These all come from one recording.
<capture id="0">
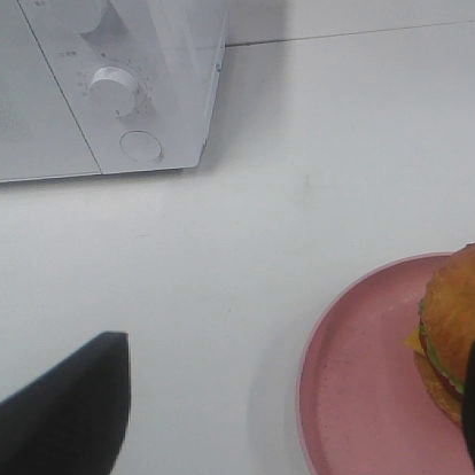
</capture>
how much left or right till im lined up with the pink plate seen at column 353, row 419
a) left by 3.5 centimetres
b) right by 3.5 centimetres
b)
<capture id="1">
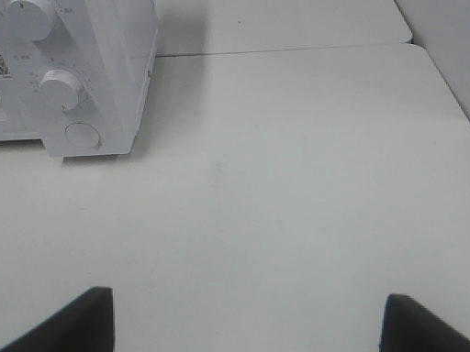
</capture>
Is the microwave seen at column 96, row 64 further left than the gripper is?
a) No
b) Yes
b)
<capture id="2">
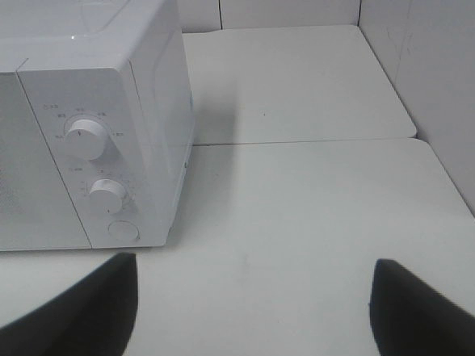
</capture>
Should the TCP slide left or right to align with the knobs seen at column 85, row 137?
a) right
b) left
b)
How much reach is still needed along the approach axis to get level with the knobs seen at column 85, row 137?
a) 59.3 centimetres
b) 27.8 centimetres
b)
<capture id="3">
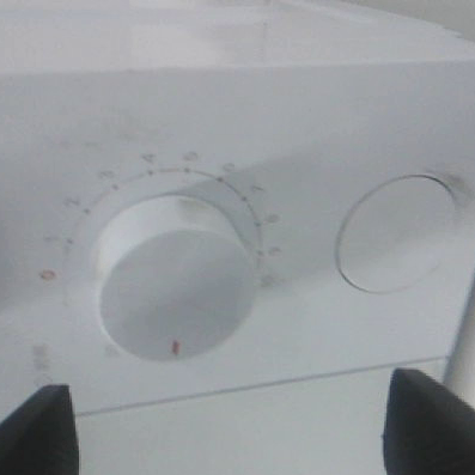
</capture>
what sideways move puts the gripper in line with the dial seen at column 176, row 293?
Left by 0.9 centimetres.
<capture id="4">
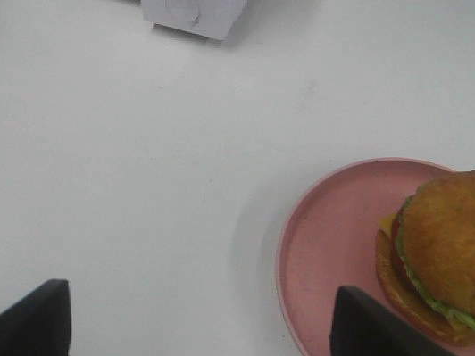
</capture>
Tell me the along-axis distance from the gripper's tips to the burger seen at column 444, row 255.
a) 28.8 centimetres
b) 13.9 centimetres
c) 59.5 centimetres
b)
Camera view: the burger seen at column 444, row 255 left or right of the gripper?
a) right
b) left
a)
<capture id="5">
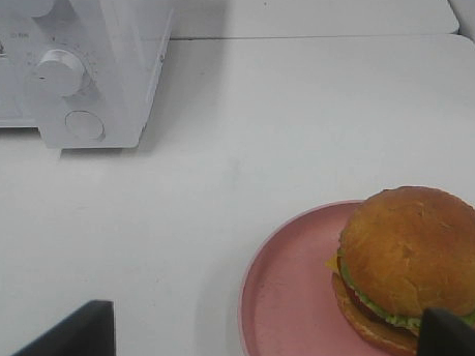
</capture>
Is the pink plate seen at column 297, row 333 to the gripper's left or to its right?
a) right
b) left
a)
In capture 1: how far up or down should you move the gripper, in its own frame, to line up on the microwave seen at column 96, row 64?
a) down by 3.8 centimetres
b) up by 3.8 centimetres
b)
